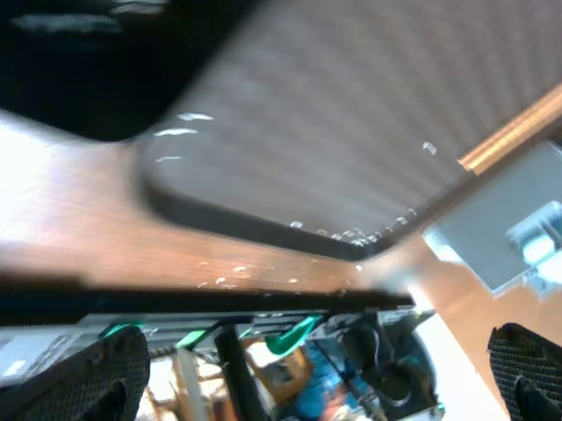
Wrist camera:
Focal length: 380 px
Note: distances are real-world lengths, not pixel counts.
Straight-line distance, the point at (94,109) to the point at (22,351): 16.9 cm.
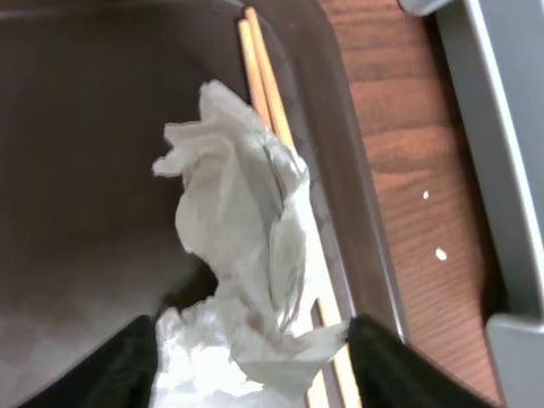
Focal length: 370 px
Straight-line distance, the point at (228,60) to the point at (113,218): 7.7 cm.
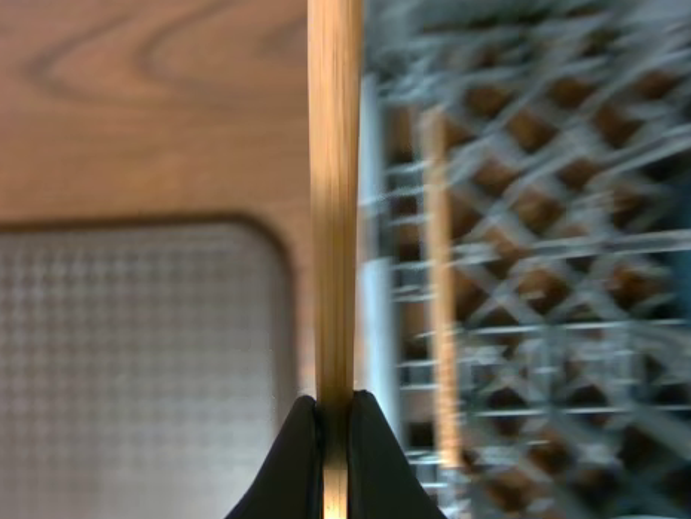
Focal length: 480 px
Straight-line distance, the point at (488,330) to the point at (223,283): 19.1 cm.
